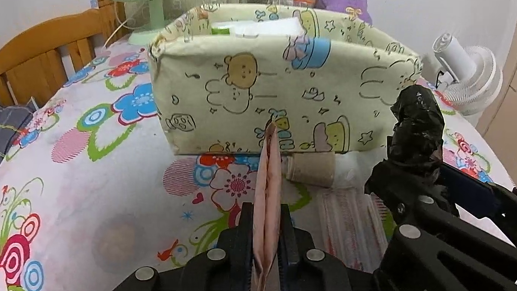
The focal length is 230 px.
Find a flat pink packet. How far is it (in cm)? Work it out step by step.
Pixel: (268, 199)
Opposite edges: (253, 209), (280, 211)
Size in the image = √((280 - 253)² + (211 - 209)²) = 27 px
True size ≈ 1.1 cm
Depth = focal length · true size / size in the image = 230 · 1.1 / 27 = 9.4 cm
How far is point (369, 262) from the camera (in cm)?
12.5
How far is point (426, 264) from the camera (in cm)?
4.0
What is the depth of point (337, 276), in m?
0.064
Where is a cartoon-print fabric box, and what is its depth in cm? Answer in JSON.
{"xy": [282, 90], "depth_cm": 14.4}
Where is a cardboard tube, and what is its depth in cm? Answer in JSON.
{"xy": [311, 169], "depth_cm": 17.0}
